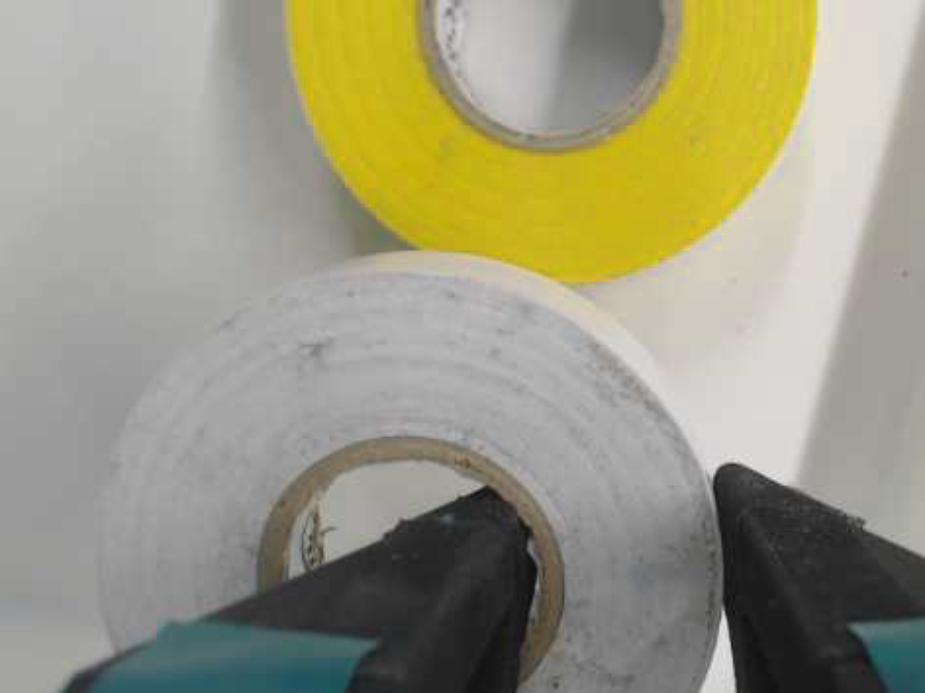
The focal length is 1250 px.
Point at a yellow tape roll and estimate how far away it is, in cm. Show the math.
Location: (594, 206)
Endpoints: (322, 140), (782, 140)
Size in pixels = 782 - 322 = 460 px
Real size ≈ 6.6 cm
Depth = focal length · real size / size in pixels = 1250 · 6.6 / 460 = 17.9 cm
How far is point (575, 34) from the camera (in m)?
0.188
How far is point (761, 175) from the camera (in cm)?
18.0
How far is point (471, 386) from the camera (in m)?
0.127
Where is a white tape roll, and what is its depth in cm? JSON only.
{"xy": [477, 357], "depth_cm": 12.6}
